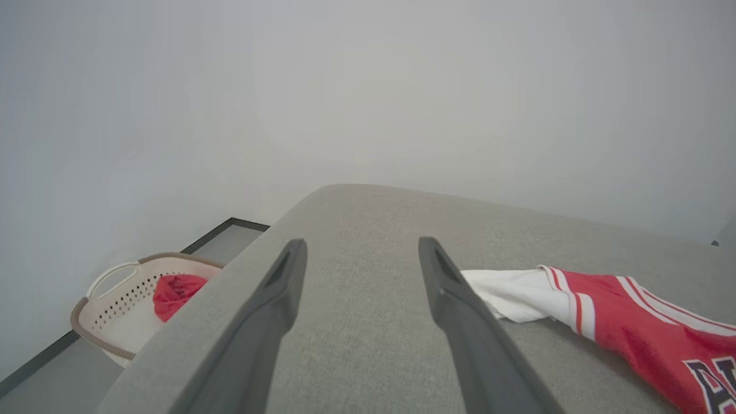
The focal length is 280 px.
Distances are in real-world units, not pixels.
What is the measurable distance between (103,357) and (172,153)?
506 millimetres

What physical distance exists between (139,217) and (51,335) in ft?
0.982

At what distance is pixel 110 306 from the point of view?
56.0cm

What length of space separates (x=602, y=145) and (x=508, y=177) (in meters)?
0.198

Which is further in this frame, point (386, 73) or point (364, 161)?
point (364, 161)

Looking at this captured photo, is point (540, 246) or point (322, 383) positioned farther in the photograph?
point (540, 246)

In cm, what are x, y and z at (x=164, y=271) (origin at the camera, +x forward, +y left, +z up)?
(67.1, 48.3, -17.5)

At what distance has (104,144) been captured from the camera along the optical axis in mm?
606

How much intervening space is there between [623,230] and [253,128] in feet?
2.898

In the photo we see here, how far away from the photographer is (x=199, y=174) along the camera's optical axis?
0.887m

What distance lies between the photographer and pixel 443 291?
3.06 inches

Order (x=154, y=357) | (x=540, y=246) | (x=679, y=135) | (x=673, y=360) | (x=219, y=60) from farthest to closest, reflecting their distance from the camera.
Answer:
(x=219, y=60) > (x=679, y=135) > (x=540, y=246) > (x=154, y=357) > (x=673, y=360)

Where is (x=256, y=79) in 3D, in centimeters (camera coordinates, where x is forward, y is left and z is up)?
(77.4, 29.8, 32.8)

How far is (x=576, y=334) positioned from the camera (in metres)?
0.245

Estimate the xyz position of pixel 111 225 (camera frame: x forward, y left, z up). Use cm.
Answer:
(65.3, 59.9, -6.3)

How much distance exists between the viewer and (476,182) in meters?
0.723

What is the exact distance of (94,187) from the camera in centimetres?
60.2

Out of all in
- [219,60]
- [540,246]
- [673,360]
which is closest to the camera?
[673,360]

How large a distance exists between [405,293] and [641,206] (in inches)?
27.08

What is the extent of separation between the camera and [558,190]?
668 millimetres

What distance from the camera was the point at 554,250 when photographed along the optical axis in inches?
13.51

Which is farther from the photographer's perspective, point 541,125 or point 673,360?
point 541,125

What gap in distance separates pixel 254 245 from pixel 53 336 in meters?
0.578
